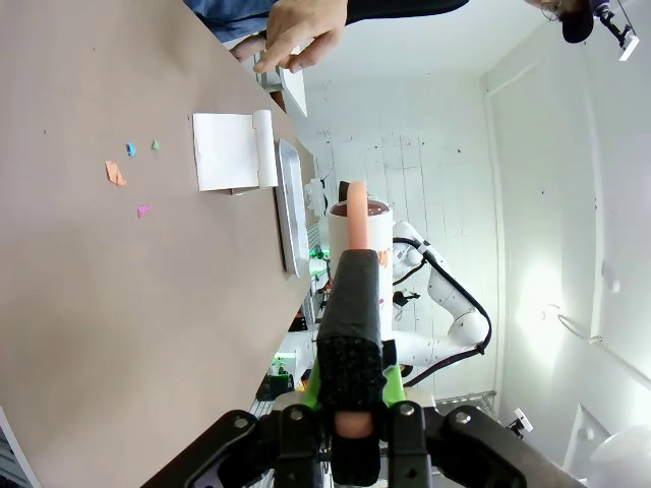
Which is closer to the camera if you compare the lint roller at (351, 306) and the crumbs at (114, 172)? lint roller
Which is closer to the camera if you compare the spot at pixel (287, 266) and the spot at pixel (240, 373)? spot at pixel (240, 373)
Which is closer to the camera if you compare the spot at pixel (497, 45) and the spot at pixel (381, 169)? spot at pixel (497, 45)
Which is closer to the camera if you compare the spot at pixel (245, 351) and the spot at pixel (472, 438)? spot at pixel (472, 438)
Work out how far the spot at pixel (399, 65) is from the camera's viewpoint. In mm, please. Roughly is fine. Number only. 3470
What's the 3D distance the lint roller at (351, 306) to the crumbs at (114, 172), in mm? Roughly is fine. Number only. 256
